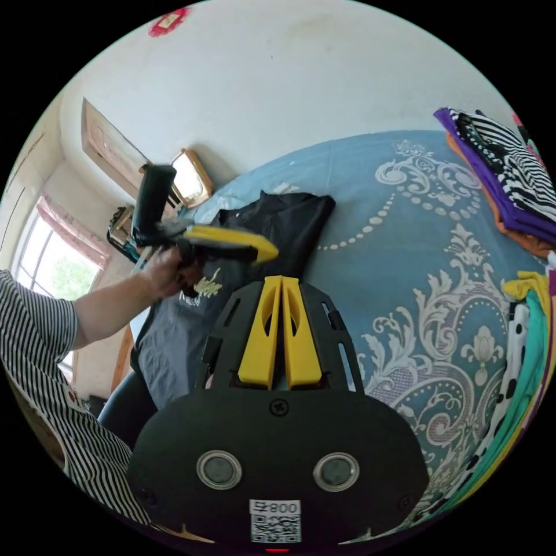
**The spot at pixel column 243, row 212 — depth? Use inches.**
The depth is 20.0 in.

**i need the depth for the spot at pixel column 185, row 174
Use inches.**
About 34.4 in.

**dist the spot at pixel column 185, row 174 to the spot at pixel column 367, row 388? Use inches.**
roughly 53.7 in

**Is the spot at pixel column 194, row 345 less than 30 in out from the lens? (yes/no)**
yes

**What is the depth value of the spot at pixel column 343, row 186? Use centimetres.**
Roughly 32.9 cm from the viewpoint.

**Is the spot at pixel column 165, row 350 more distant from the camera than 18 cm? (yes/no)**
yes

